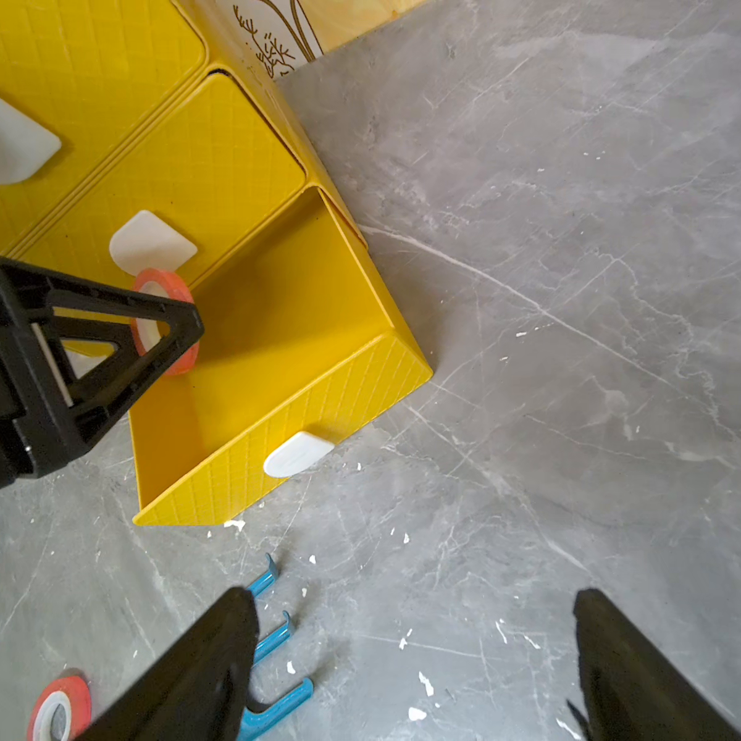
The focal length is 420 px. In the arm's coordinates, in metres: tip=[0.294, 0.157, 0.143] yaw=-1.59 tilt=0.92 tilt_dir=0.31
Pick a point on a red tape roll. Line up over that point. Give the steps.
Red tape roll: at (69, 696)
Going straight down, the gripper lands at: (515, 583)
Error right in the picture ≈ -0.318 m
Error up in the picture ≈ -0.074 m
Picture right, in the arm's axes = (cos(yaw), sin(yaw)) = (cos(-1.59), sin(-1.59)) = (-0.019, -1.000)
Picture up, in the arm's axes = (-sin(yaw), cos(yaw)) = (1.000, -0.019)
Move = error right * picture right + error up * picture up = -0.318 * (-0.019, -1.000) + (-0.074) * (1.000, -0.019) = (-0.068, 0.319) m
Target = tip + move = (0.294, 0.157) + (-0.068, 0.319) = (0.226, 0.476) m
Distance to move = sqrt((-0.068)^2 + 0.319^2) = 0.326 m
Lined up before the move (within 0.02 m)? 0.326 >= 0.02, so no
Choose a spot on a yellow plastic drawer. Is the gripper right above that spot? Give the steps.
Yellow plastic drawer: at (209, 171)
Going straight down, the gripper lands at: (515, 583)
Error right in the picture ≈ -0.125 m
Error up in the picture ≈ 0.192 m
Picture right, in the arm's axes = (cos(yaw), sin(yaw)) = (cos(-1.59), sin(-1.59)) = (-0.019, -1.000)
Picture up, in the arm's axes = (-sin(yaw), cos(yaw)) = (1.000, -0.019)
Move = error right * picture right + error up * picture up = -0.125 * (-0.019, -1.000) + 0.192 * (1.000, -0.019) = (0.194, 0.121) m
Target = tip + move = (0.294, 0.157) + (0.194, 0.121) = (0.488, 0.278) m
Distance to move = sqrt(0.194^2 + 0.121^2) = 0.229 m
Lined up (within 0.02 m)? 0.229 >= 0.02, so no
